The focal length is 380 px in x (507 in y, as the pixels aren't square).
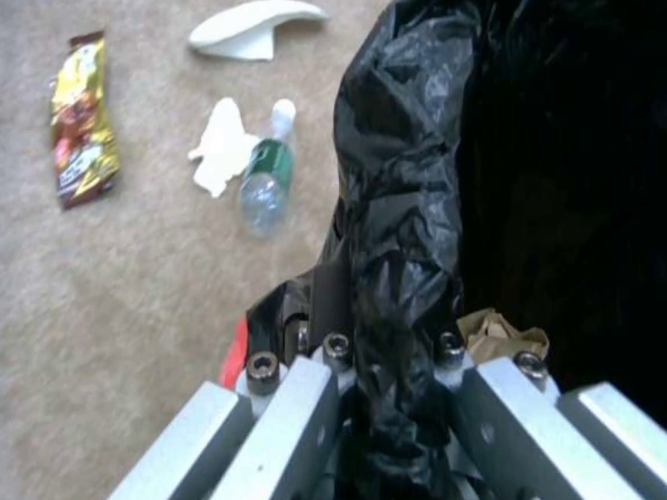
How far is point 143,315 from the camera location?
402mm

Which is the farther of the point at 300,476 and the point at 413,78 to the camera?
the point at 413,78

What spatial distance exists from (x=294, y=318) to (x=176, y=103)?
505 millimetres

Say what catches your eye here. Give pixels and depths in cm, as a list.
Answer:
- small bottle [266,178]: 44.5 cm
- gold wrapper [79,120]: 46.9 cm
- crinkly black bag [419,173]: 10.5 cm
- white slipper [253,30]: 60.8 cm

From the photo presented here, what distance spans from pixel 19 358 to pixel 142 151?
0.23 metres

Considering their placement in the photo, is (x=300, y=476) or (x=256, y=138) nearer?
(x=300, y=476)

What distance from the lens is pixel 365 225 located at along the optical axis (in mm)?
105

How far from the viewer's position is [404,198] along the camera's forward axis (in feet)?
0.34

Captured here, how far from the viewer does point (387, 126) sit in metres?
0.11

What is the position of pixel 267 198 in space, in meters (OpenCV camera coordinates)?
(-0.077, -0.046, 0.443)

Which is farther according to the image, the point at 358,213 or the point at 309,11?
the point at 309,11

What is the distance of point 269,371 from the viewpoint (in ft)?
0.31

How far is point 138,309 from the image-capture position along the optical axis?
40.4 centimetres

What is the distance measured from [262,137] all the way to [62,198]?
25.3 centimetres

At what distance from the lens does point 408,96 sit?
111mm

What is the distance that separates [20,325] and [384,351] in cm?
42.6

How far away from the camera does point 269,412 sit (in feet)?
0.26

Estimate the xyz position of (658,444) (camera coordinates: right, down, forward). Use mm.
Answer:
(60, 27, 68)
